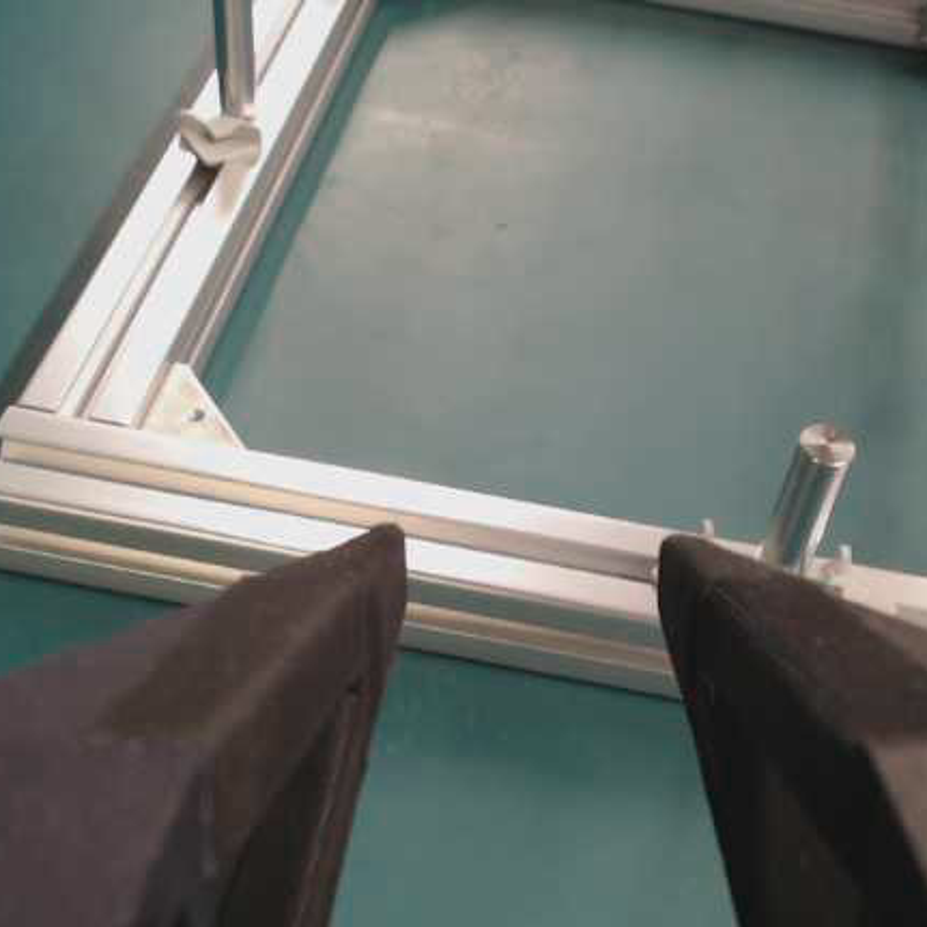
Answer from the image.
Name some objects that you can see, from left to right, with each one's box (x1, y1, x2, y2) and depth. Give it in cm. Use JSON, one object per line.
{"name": "metal clamp block", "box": [176, 112, 260, 168], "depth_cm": 42.0}
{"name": "silver metal rod", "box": [213, 0, 256, 118], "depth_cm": 42.3}
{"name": "silver metal rod", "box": [761, 424, 856, 572], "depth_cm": 29.9}
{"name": "metal clamp block", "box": [804, 544, 862, 602], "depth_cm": 33.6}

